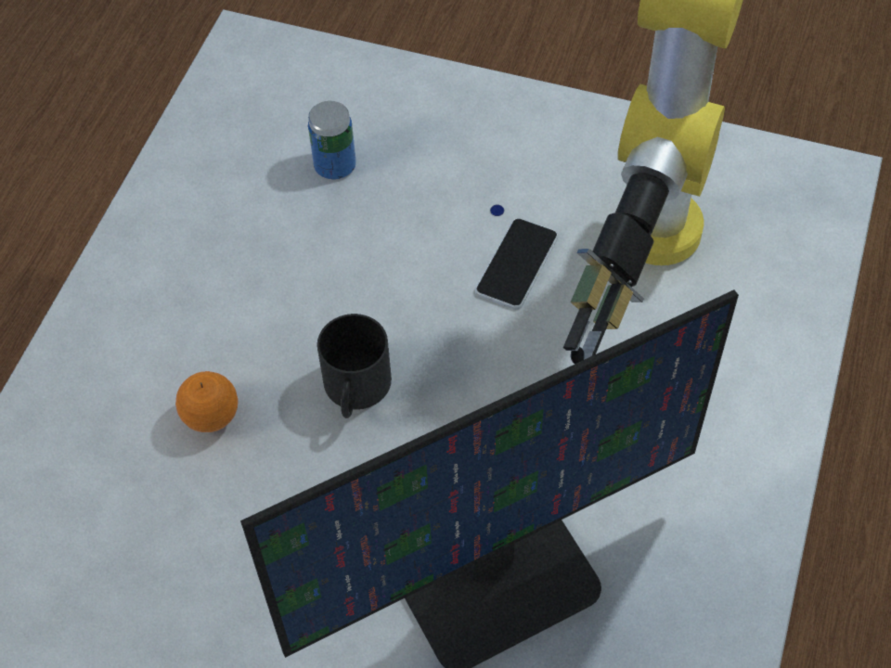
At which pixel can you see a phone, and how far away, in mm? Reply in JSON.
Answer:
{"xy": [516, 263], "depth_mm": 1961}

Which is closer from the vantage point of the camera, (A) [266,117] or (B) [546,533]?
(B) [546,533]

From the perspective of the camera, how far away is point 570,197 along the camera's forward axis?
2035mm

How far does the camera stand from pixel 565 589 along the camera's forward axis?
168.9cm

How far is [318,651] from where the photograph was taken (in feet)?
5.45

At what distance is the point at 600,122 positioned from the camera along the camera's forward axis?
2115 mm

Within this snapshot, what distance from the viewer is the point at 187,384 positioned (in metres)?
1.79

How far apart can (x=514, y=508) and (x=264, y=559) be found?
1.066 ft

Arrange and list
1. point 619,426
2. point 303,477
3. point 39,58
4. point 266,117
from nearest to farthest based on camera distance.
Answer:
point 619,426, point 303,477, point 266,117, point 39,58

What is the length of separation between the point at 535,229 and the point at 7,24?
1879 millimetres

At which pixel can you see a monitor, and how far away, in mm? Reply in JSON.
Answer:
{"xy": [490, 501], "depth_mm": 1507}

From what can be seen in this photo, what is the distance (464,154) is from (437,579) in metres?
0.73

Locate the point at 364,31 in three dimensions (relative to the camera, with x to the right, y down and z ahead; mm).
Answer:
(-193, -718, 3301)

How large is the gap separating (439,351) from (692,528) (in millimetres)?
415

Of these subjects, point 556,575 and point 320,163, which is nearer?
point 556,575

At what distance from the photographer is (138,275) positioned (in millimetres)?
1972

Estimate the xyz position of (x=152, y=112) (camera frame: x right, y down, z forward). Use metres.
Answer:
(-0.667, -0.504, 3.170)

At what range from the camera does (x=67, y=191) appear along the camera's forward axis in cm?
304.7

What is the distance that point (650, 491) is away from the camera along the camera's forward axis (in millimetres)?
1771
